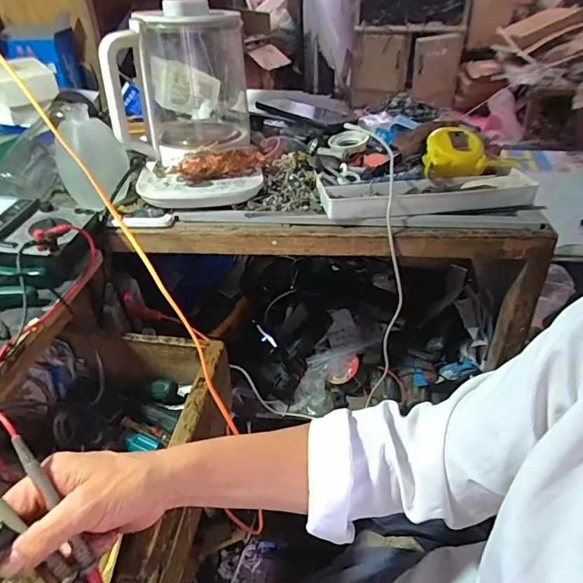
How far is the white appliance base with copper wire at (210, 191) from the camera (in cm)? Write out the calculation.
Endpoints: (142, 170), (254, 196)
Real size ≈ 15.4 cm
Size in pixels = √((254 - 142)² + (196 - 170)²) = 115 px
Focal length ≈ 460 px
Distance = focal length × real size / size in pixels = 460 × 15.4 / 115 = 61.6 cm
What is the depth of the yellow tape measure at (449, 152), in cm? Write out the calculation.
Endpoints: (422, 158), (487, 158)
Real size ≈ 8.8 cm
Size in pixels = 487 - 422 = 65 px
Distance = focal length × real size / size in pixels = 460 × 8.8 / 65 = 62.3 cm
